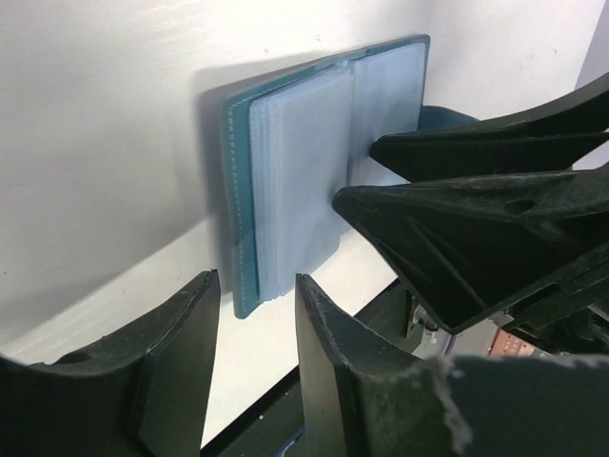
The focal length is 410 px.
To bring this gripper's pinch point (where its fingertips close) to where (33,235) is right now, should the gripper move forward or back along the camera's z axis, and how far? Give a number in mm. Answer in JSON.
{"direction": "back", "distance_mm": 27}

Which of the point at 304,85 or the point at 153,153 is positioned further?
the point at 304,85

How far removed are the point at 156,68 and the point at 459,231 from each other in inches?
5.10

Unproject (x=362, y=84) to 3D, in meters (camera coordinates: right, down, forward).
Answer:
(0.027, -0.068, 0.199)

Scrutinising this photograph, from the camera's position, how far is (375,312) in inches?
13.74

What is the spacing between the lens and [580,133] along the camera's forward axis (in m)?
0.192

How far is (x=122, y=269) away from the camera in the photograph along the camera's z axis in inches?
5.89

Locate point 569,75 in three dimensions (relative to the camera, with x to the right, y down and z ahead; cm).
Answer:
(30.1, -17.4, 49.4)

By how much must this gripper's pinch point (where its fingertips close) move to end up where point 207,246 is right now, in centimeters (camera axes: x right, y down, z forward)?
(-2.6, -1.1, 3.0)

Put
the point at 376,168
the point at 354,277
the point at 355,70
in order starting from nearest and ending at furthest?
the point at 355,70, the point at 376,168, the point at 354,277

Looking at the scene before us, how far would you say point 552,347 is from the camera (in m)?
0.334

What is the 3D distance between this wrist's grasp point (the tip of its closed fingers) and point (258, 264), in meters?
0.037

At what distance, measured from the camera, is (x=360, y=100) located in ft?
0.665

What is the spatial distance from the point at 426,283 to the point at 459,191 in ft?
0.147

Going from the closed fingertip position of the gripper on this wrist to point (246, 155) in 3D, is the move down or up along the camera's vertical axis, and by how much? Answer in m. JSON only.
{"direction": "up", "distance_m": 0.046}

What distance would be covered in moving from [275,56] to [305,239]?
0.086 metres

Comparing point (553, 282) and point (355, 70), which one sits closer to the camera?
point (553, 282)

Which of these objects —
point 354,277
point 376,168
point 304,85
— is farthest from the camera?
point 354,277

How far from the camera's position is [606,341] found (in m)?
0.330

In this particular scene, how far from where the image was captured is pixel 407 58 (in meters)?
0.224

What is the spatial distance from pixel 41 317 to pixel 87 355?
0.081 meters

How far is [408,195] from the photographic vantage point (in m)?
0.178

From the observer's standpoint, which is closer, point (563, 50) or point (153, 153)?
point (153, 153)

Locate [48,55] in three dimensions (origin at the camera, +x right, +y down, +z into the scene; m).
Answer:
(-0.070, -0.047, 0.106)

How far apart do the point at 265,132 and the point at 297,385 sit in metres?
0.209

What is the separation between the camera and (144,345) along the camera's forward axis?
0.078m

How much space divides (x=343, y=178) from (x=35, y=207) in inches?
5.57
